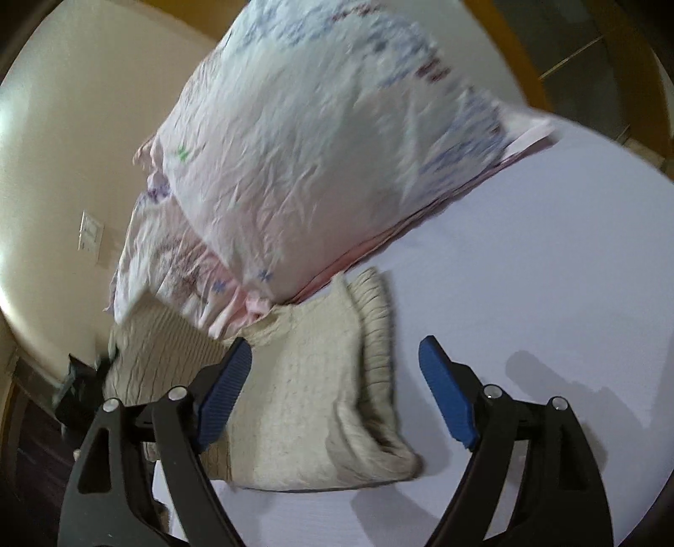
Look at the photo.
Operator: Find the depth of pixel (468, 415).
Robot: 6.4 cm.
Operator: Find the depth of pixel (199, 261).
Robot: 38.7 cm.
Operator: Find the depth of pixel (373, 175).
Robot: 24.1 cm.
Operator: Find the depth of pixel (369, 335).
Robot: 21.7 cm.
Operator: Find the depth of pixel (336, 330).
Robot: 25.0 cm.
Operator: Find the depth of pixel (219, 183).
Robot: 26.1 cm.
